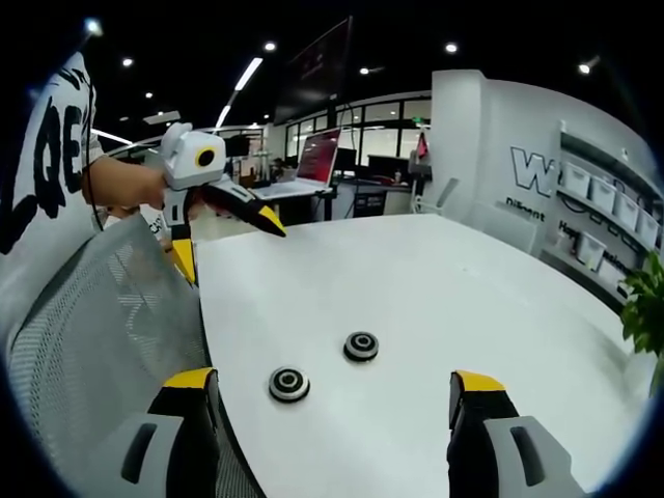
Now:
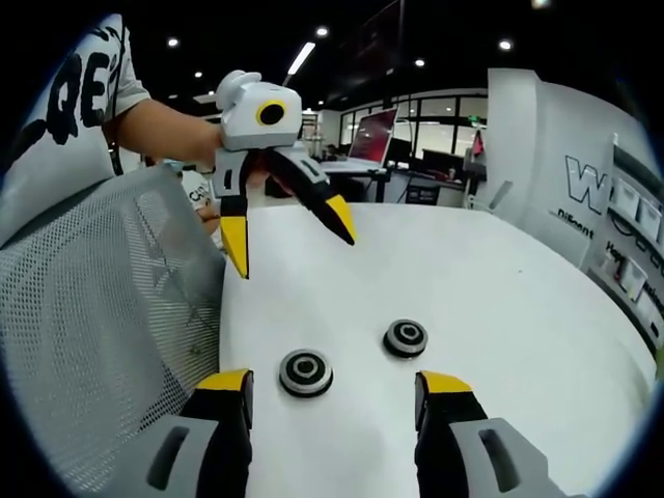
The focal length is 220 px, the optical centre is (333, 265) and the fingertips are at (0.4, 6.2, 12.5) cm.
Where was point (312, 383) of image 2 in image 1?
[295, 391]
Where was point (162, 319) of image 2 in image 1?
[151, 355]
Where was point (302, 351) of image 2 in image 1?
[283, 368]
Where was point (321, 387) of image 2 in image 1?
[301, 393]
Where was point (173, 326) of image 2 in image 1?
[161, 360]
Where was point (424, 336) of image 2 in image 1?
[376, 343]
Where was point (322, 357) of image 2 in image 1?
[299, 370]
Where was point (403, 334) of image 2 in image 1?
[358, 343]
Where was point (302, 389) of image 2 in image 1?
[287, 396]
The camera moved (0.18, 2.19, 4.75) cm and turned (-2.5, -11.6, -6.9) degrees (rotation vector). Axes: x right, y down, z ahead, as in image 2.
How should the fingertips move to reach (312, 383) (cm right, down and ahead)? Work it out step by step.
Match in image 1: (295, 391)
Lens distortion: too large to triangulate
Depth ≈ 15.0 cm
Right of the camera ≈ -1.6 cm
Down from the camera ≈ 9.0 cm
Offset = (right, down, depth) - fingertips = (-1.6, 9.0, 15.0) - (0.4, 6.2, 12.5) = (-2.0, 2.8, 2.5) cm
Between the fingers? no
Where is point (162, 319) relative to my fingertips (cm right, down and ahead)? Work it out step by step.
Match in image 1: (151, 355)
Lens distortion: too large to triangulate
Depth ≈ 15.1 cm
Right of the camera ≈ -15.6 cm
Down from the camera ≈ 4.9 cm
Offset = (right, down, depth) - fingertips = (-15.6, 4.9, 15.1) - (0.4, 6.2, 12.5) = (-16.0, -1.3, 2.6) cm
Between the fingers? no
